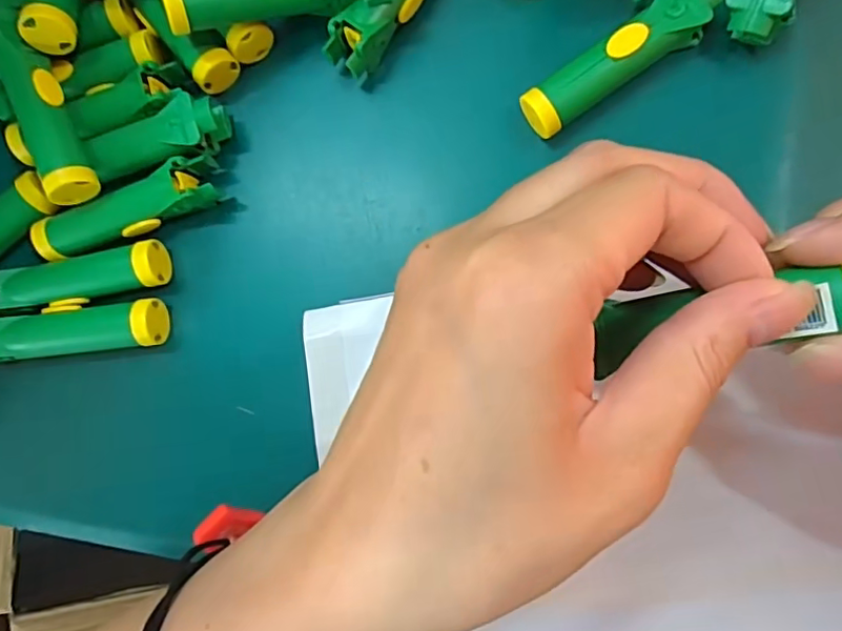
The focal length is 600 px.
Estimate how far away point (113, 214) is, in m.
0.246
